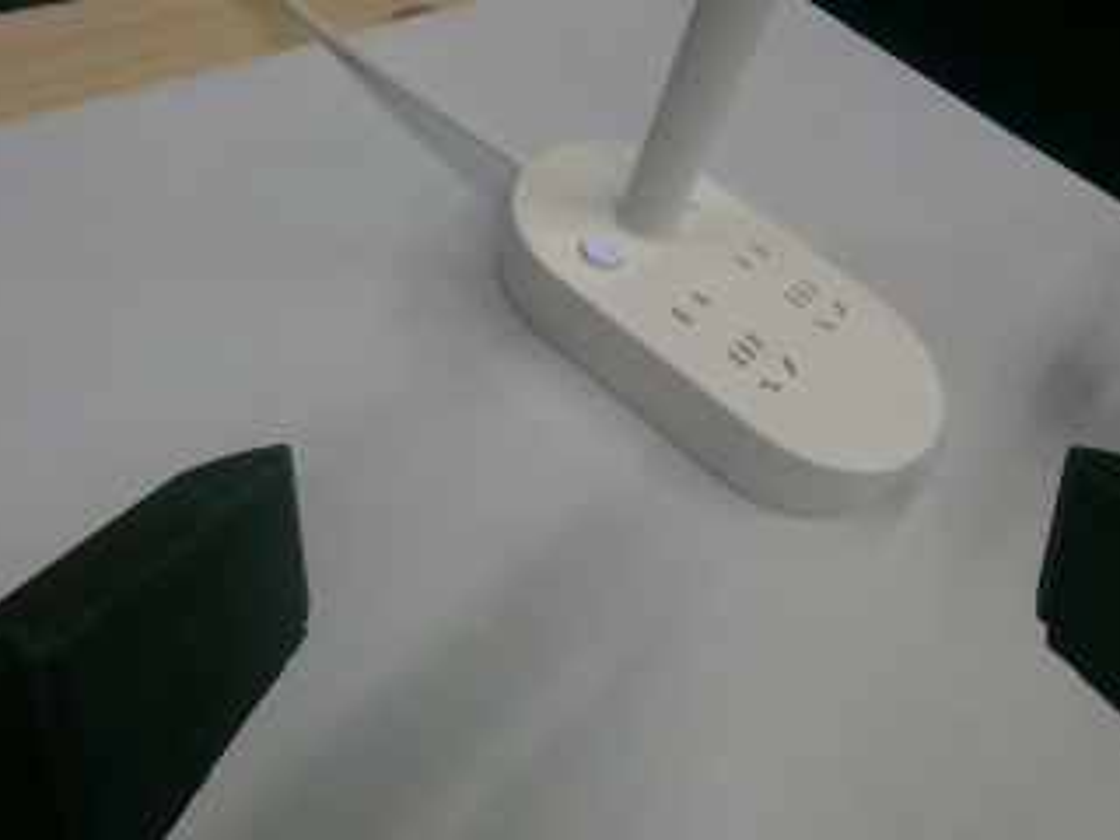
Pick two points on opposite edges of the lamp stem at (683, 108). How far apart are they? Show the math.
Actual size ~ 2.0 cm
Endpoints: (661, 98), (719, 124)
Size in the image = sqrt((719 - 661)**2 + (124 - 98)**2) = 64 px
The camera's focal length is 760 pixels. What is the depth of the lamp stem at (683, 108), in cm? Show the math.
Distance = focal length * actual size / size in the image = 760 * 2.0 / 64 = 23.8 cm
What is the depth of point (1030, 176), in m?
0.454
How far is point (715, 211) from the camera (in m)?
0.300
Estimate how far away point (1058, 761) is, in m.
0.236
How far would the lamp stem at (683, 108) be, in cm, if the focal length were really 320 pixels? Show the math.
Distance = focal length * actual size / size in the image = 320 * 2.0 / 64 = 10.0 cm
